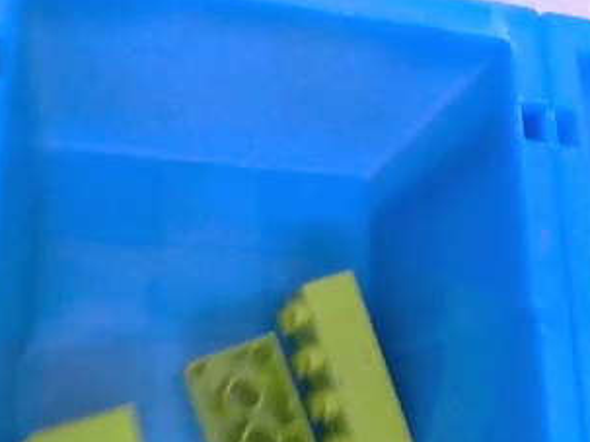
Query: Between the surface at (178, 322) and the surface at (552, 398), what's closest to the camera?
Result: the surface at (552, 398)
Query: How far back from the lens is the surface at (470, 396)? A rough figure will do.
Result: 8 inches
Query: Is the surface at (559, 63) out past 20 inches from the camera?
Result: no
